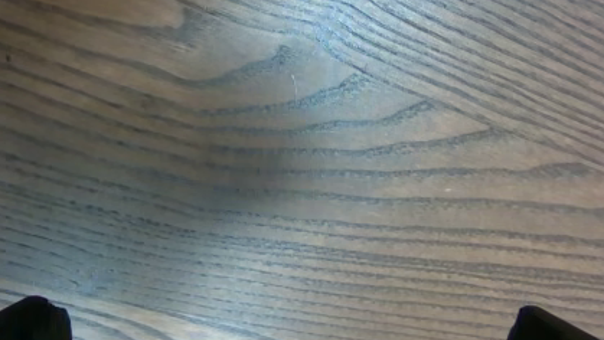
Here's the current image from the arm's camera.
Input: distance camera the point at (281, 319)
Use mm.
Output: approximately 210 millimetres
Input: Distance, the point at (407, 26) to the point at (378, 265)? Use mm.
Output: approximately 103 millimetres
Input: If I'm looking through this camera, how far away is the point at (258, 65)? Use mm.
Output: approximately 172 millimetres
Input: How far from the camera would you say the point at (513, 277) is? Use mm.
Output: approximately 228 millimetres
